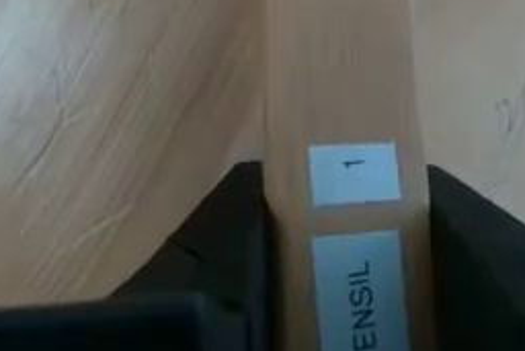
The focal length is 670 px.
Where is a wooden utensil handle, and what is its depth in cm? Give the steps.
Pixel: (335, 13)
Opposite edges: (264, 79), (414, 70)
Size in the image = sqrt((414 - 264)^2 + (79 - 70)^2) = 150 px
Actual size: about 2.0 cm
Depth = focal length * actual size / size in the image = 670 * 2.0 / 150 = 8.9 cm
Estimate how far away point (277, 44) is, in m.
0.090
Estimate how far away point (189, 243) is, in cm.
7.6
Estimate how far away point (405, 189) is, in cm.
8.5
